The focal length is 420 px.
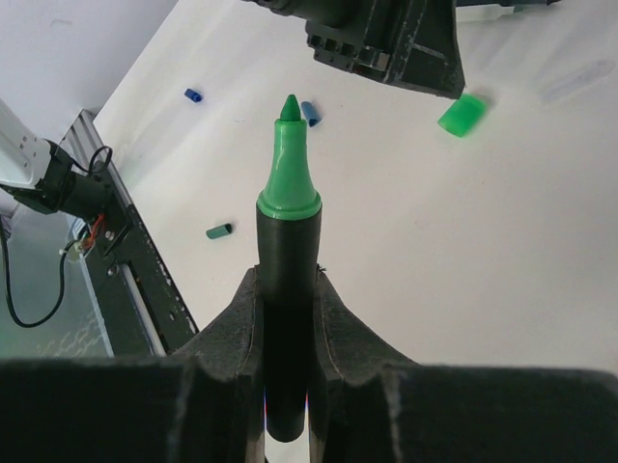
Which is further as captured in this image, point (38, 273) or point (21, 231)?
point (21, 231)

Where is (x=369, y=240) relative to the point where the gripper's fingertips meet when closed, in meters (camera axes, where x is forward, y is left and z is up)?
(0.215, -0.059, 0.009)

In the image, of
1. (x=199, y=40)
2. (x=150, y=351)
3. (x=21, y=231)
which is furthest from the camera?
(x=21, y=231)

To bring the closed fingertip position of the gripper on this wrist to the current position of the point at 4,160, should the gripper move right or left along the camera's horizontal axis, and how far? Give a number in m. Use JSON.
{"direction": "left", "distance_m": 0.341}

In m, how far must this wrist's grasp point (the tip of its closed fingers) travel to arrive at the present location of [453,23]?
0.20

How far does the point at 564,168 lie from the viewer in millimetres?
297

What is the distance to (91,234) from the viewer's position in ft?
2.03

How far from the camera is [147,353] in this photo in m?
0.47

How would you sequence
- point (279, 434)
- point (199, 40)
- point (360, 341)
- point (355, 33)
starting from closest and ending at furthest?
point (360, 341), point (279, 434), point (355, 33), point (199, 40)

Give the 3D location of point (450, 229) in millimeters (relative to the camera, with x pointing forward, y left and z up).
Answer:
(328, -110, 2)

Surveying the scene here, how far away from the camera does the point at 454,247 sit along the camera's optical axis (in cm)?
32.2

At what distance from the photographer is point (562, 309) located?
10.62 inches

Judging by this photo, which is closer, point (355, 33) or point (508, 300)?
point (355, 33)

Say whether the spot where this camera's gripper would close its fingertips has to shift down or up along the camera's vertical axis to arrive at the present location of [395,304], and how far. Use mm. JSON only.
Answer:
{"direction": "down", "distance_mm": 41}

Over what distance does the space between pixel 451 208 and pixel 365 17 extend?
166 millimetres

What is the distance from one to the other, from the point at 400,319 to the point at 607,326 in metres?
0.13

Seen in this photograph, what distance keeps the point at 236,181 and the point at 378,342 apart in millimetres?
423

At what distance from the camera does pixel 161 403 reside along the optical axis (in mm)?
33

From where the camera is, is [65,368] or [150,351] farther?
[150,351]

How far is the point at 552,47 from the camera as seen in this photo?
33.1 cm

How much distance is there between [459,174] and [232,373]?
12.25 inches

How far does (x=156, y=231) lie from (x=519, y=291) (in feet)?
1.43

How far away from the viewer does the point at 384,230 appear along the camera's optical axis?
36.0cm

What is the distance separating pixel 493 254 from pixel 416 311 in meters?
0.07

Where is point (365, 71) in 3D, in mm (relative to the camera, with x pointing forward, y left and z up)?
(252, -34, 97)

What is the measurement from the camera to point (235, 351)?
0.261 feet

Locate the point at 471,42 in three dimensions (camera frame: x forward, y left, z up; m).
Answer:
(0.373, -0.144, 0.168)
